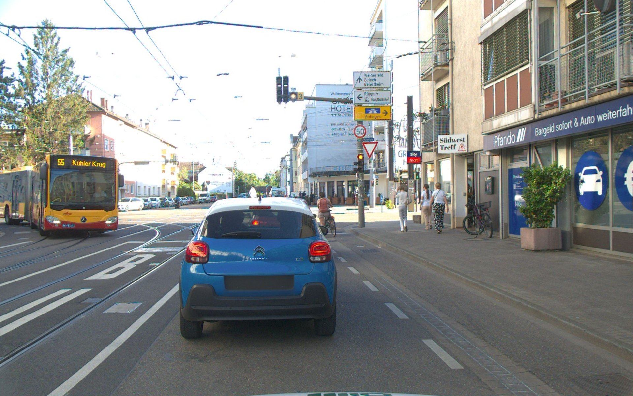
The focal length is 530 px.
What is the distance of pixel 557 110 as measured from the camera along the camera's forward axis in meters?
11.5

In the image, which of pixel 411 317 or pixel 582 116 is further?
pixel 582 116

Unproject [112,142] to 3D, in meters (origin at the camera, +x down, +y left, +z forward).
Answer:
(-6.81, 28.67, 73.08)

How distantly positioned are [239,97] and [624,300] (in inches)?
760

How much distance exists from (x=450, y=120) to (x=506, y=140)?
18.6 feet

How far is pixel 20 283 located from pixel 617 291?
978 centimetres

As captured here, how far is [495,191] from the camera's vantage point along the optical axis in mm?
16368

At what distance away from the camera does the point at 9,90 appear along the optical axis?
2254 inches

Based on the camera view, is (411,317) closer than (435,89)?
Yes

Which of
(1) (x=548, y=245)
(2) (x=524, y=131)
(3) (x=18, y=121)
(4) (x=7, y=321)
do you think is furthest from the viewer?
(3) (x=18, y=121)

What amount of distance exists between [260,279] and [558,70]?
993cm

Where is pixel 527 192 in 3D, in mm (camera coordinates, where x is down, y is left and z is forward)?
(-47, -4818, 12498)

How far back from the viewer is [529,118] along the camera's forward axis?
12.6 m

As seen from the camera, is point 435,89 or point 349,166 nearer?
point 435,89

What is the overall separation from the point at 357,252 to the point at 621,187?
22.7 ft

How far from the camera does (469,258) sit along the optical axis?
11570 mm

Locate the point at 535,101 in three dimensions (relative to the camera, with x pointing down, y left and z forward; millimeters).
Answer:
(-2084, -5003, 12475)

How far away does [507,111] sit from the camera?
1386cm

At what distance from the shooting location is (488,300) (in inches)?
304

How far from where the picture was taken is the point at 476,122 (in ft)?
57.4

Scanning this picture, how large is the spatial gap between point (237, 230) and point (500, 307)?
3.91 m

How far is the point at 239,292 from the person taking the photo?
5316 mm

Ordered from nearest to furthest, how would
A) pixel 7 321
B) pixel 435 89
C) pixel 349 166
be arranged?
pixel 7 321
pixel 435 89
pixel 349 166
